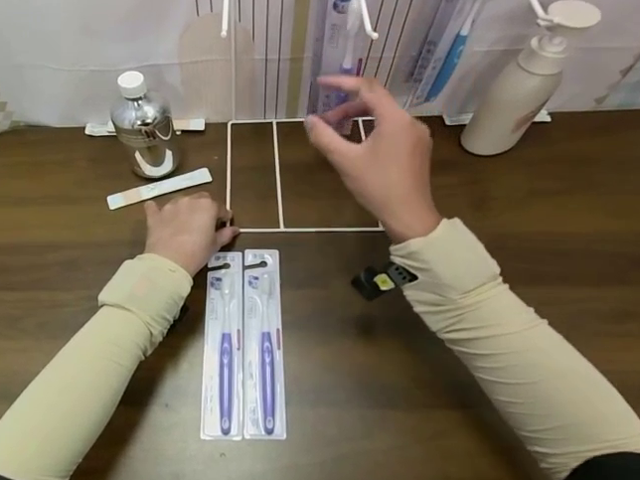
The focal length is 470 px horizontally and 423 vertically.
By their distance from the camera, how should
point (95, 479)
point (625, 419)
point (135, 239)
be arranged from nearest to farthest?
1. point (625, 419)
2. point (95, 479)
3. point (135, 239)

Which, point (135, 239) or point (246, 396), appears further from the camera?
point (135, 239)

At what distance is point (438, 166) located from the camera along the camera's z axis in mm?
697

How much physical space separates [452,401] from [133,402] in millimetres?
323

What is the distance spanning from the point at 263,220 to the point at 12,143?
41.5cm

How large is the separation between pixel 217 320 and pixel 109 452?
0.181m

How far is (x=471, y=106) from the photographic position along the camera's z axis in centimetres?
72.4

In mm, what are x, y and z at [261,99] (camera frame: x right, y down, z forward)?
(-82, -220, 662)

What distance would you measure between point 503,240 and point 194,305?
0.380 metres

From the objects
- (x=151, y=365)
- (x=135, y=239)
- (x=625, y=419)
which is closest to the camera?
(x=625, y=419)

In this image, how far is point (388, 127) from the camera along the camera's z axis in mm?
400

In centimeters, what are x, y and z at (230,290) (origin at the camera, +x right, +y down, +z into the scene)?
(-10.3, 6.5, 54.1)

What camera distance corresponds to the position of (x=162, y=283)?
0.422 m

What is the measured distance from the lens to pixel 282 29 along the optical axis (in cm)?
56.9

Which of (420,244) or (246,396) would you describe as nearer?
(420,244)

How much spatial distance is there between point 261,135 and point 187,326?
0.325 m

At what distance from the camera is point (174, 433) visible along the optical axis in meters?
0.459

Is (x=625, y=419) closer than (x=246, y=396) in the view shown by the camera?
Yes

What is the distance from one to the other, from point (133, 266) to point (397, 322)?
0.955 feet

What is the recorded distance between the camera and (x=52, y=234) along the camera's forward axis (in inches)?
21.88

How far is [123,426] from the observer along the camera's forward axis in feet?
1.481

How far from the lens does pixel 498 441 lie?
0.504 meters

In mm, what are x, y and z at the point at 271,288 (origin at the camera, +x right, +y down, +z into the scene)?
(-56, 63, 550)
